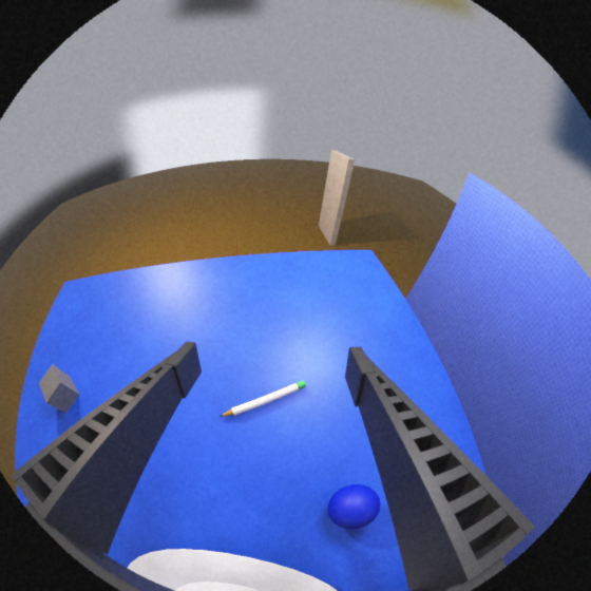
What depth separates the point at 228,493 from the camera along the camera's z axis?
12.2 centimetres

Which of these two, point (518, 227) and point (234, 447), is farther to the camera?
point (518, 227)

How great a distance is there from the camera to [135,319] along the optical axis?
229 mm

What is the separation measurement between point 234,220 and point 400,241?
4.850 feet

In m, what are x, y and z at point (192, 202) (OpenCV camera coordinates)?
(-1.091, -0.990, 1.937)

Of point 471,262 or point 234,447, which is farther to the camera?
point 471,262

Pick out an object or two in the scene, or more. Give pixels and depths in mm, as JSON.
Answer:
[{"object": "pen", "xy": [265, 399], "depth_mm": 182}, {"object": "ball", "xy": [354, 507], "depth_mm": 95}]

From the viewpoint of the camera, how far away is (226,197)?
2.023 metres

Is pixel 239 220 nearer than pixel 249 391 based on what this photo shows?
No

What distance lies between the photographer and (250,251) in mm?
1399

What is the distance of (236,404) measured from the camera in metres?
0.182

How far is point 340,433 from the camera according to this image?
0.561 feet

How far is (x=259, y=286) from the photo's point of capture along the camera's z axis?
29.1 centimetres

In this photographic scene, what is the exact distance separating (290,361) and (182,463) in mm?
156

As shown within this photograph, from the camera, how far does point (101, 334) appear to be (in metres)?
0.204

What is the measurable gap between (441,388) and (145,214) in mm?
2528

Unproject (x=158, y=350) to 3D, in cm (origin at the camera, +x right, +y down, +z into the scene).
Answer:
(-15.8, 6.4, 20.7)

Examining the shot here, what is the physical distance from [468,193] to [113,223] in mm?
2757
